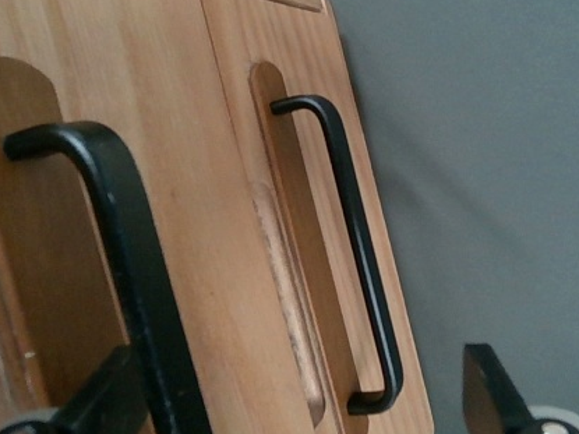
jaw tip to the handle at (364, 402) distance: 0.14 m
